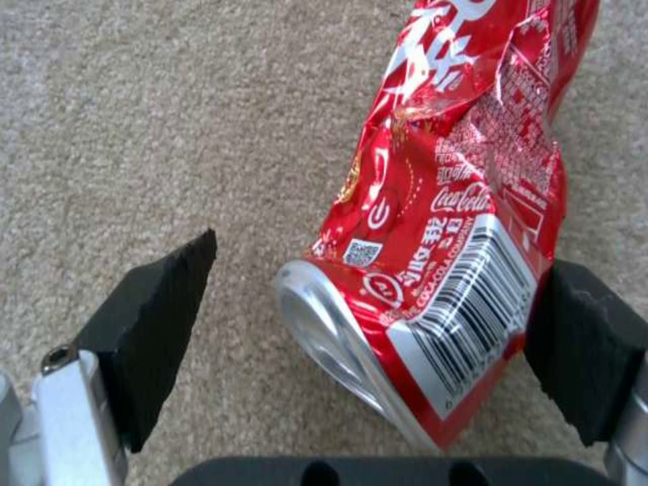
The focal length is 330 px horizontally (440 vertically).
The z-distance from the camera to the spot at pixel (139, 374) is 7.8 cm.
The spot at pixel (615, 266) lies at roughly 12.8 cm from the camera.
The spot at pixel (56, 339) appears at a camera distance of 13.0 cm.
